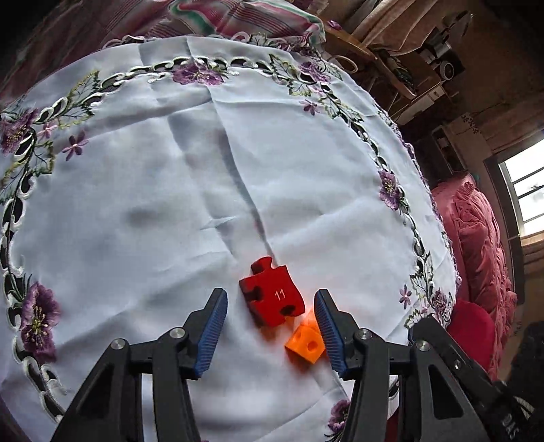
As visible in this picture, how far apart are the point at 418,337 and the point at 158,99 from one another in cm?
27.6

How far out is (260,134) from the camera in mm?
181

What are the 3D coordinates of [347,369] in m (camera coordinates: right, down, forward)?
(0.028, 0.048, 0.062)

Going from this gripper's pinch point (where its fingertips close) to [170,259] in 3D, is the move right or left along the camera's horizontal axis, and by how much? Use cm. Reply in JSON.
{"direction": "left", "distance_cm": 6.5}

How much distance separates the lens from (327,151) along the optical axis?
0.21 metres

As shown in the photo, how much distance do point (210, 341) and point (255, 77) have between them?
0.27 metres

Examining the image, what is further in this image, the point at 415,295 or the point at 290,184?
the point at 415,295

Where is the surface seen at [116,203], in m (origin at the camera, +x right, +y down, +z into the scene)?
(-0.108, -0.024, 0.116)

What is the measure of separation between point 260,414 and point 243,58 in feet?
1.26

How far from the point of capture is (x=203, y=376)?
0.359 feet

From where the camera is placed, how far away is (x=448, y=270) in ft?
0.94

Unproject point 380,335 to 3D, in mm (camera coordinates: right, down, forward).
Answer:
(114, 100, 177)

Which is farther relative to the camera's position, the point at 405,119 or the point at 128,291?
the point at 405,119

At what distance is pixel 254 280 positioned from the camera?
131mm

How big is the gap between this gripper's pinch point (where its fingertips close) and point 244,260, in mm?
30

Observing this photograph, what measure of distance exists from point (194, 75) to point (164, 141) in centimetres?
10.5

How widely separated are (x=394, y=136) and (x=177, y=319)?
43.7 cm

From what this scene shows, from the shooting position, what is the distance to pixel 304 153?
0.647 feet

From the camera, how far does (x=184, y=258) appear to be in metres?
0.13

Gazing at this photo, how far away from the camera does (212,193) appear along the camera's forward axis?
148 mm

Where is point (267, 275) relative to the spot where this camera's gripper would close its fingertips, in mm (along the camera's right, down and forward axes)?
(-2, -10, 4)

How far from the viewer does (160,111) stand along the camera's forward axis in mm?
144

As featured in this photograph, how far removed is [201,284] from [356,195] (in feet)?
0.59

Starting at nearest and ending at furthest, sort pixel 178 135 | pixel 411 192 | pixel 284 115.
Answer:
1. pixel 178 135
2. pixel 284 115
3. pixel 411 192

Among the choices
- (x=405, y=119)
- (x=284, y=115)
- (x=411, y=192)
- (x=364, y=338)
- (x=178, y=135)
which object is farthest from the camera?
(x=405, y=119)

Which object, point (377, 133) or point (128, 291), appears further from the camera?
point (377, 133)

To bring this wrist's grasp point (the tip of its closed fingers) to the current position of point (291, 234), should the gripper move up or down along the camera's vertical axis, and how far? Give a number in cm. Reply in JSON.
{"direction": "up", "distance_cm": 3.7}
